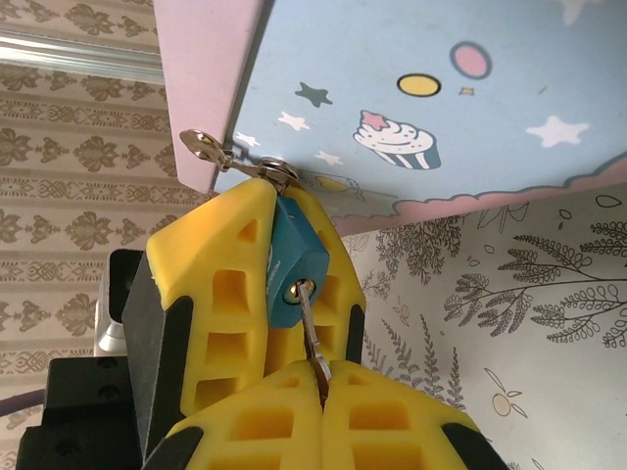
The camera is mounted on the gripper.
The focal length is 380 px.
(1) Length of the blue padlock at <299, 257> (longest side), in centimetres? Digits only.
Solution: 2.8
